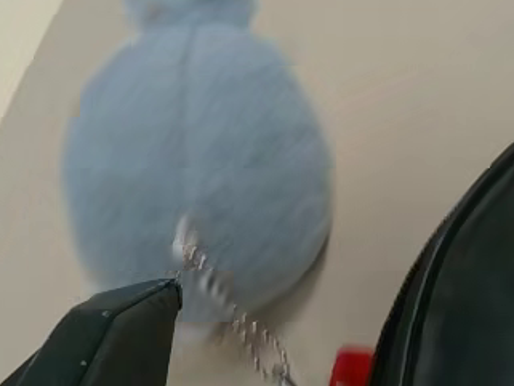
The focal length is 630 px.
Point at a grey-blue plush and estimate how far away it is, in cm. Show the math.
Position in the image: (196, 125)
Edges: (66, 136), (322, 136)
Size in the image = 322 − 66 = 256 px
Real size ≈ 7.1 cm
Distance from the camera = focal length × real size / size in the image = 630 × 7.1 / 256 = 17.5 cm
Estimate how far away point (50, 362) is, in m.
0.070
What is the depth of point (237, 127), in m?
0.169
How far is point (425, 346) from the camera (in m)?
0.133
